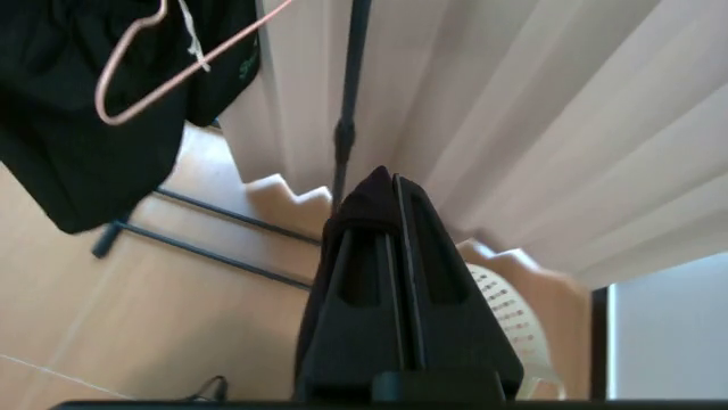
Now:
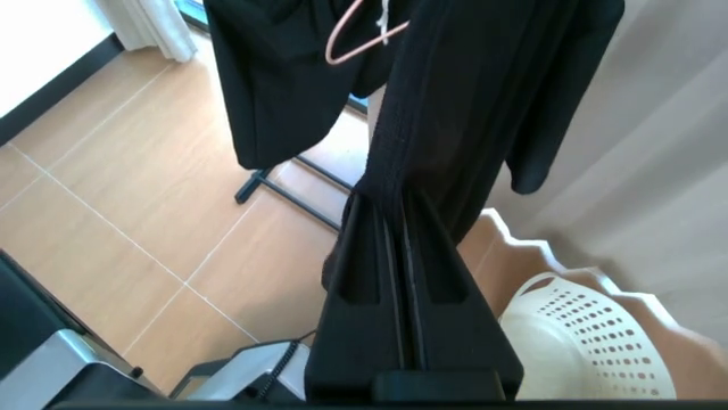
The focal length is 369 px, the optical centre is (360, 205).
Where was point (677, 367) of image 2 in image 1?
[547, 305]
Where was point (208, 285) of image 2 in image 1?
[79, 362]
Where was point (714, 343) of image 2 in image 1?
[569, 276]
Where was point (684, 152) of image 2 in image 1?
[507, 131]
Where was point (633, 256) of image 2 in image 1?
[496, 221]
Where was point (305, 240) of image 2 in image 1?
[190, 282]
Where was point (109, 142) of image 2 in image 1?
out of view
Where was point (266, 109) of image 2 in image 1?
[77, 166]
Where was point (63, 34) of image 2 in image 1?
out of view
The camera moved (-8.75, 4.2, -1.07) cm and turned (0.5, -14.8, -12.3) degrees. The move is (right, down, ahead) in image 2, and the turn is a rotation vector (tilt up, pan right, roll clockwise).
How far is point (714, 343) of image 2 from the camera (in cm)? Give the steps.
Same point in image 1: (569, 276)
Lens distortion: too large to triangulate
Depth by eye ≈ 115.3 cm
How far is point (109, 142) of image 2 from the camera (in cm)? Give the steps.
Same point in image 1: out of view, so can't triangulate
Depth by eye ≈ 155.5 cm
